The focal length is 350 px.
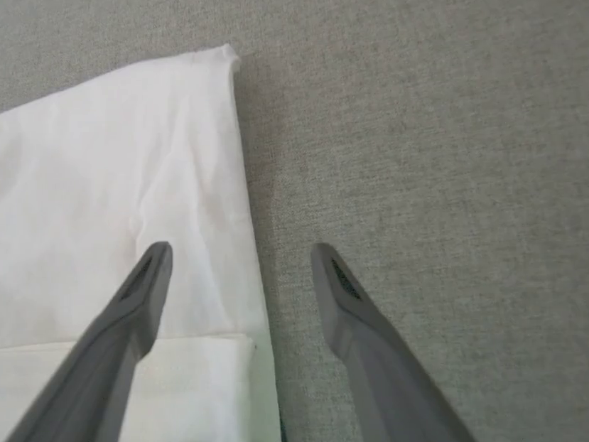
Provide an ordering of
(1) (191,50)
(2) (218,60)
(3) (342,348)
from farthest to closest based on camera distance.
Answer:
(1) (191,50) → (2) (218,60) → (3) (342,348)

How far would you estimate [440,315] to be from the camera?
0.433 ft

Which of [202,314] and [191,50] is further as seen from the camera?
[191,50]

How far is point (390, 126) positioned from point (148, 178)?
10.5cm

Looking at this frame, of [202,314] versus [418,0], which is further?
[418,0]

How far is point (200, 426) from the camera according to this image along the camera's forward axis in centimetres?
12.7

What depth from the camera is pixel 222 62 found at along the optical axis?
147mm

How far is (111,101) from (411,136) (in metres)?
0.141

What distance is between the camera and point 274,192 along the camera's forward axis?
0.493 ft

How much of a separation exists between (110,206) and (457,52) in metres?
0.165

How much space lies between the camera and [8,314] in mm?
157

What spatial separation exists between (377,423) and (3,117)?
0.806 ft

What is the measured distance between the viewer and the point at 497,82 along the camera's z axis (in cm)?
14.4

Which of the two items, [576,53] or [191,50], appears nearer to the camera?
[576,53]

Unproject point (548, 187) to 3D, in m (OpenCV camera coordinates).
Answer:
(0.087, -0.012, 0.133)

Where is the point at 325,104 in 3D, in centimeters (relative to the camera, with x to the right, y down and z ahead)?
(1.3, -5.1, 15.4)

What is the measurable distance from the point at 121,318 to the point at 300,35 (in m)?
0.150

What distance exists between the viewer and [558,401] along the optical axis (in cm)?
12.2

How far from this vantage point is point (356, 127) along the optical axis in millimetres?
149

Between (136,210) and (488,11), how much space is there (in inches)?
6.76

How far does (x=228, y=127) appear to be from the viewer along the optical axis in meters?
0.142

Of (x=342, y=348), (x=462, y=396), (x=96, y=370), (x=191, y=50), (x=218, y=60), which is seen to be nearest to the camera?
(x=96, y=370)

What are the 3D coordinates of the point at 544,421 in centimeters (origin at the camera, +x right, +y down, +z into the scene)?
(7.9, 6.3, 12.2)
